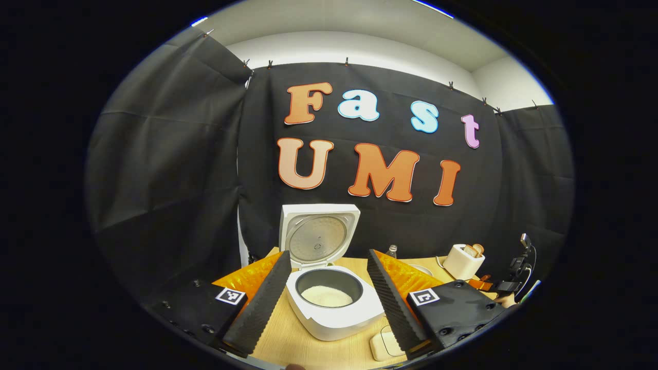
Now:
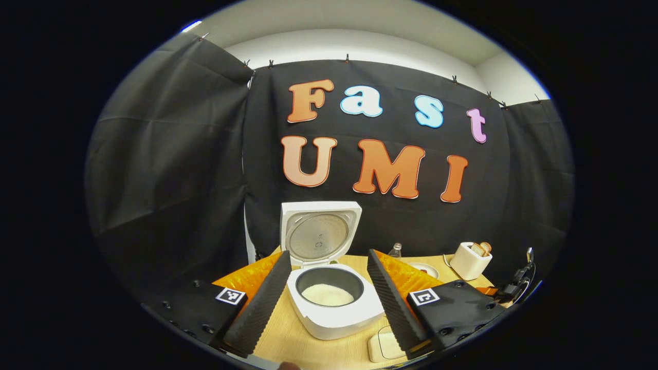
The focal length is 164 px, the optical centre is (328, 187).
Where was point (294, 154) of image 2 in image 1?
[290, 156]
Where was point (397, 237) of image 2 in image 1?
[391, 239]
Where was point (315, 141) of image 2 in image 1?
[312, 143]
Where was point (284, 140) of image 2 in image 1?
[280, 141]
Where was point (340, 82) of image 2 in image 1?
[338, 85]
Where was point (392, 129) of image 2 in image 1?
[388, 133]
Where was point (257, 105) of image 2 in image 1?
[254, 106]
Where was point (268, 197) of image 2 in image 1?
[262, 199]
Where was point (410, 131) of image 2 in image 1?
[405, 136]
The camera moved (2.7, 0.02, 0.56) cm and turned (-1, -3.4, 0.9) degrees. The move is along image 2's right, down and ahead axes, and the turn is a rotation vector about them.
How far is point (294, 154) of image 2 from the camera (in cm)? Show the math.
Match in image 1: (290, 156)
Lens distortion: small
Without the rotation = (290, 156) rotated by (1, 3.4, -0.9) degrees = (300, 154)
Disparity in x = 300 - 294 = 6 px, too small to triangulate
Depth: about 89.4 cm
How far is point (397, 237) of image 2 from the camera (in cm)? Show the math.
Match in image 1: (391, 239)
Lens distortion: too large to triangulate
Depth: about 83.8 cm
